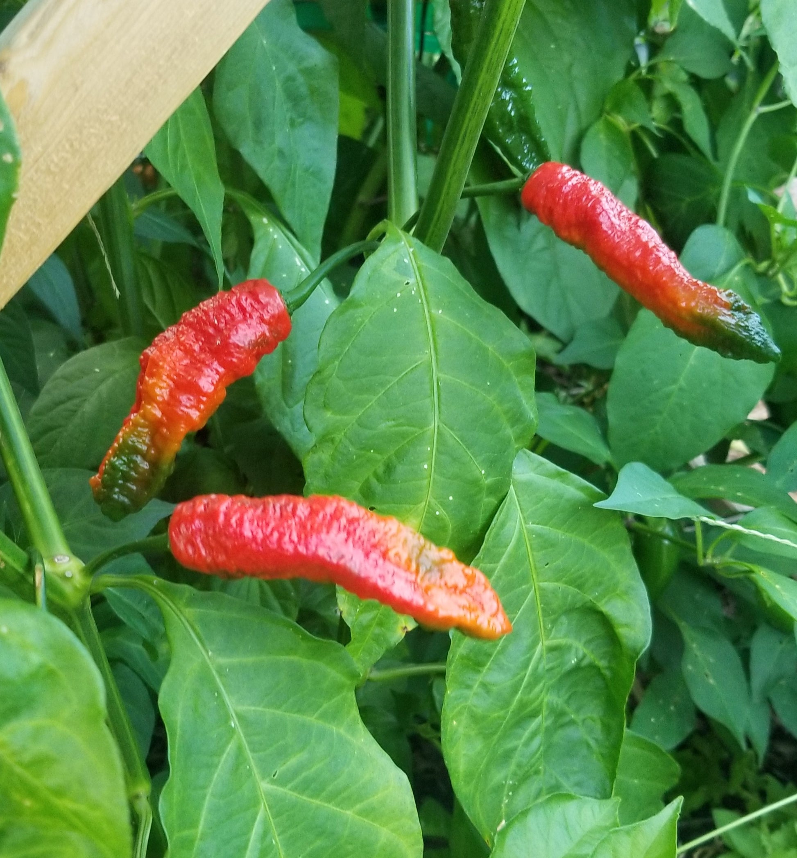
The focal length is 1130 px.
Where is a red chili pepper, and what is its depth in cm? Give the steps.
Location: (336, 556)
Edge pixels: (174, 512), (499, 600)
Apparent size = √((499 − 174)² + (600 − 512)²) = 337 px
Physical size ≈ 7.2 cm
Distance = focal length × physical size / apparent size = 1130 × 7.2 / 337 = 24.1 cm
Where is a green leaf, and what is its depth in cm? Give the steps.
Location: (548, 653)
Edge pixels: (490, 835), (576, 478)
Apparent size = √((576 − 490)² + (835 − 478)²) = 367 px
Physical size ≈ 10.2 cm
Distance = focal length × physical size / apparent size = 1130 × 10.2 / 367 = 31.4 cm
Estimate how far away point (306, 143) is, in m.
0.34
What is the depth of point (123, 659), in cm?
36.9
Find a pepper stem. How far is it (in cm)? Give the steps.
Location: (324, 273)
Edge pixels: (285, 304), (377, 241)
Apparent size = √((377 − 285)² + (304 − 241)²) = 112 px
Physical size ≈ 2.9 cm
Distance = focal length × physical size / apparent size = 1130 × 2.9 / 112 = 29.3 cm
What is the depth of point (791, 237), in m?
0.41
